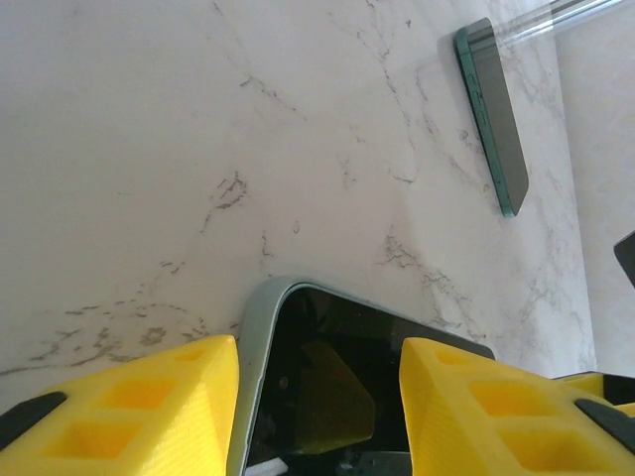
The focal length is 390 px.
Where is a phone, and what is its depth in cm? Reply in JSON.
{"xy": [474, 40], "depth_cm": 27.0}
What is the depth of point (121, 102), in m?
0.092
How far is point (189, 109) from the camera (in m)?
0.105
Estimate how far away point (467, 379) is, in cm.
6.9
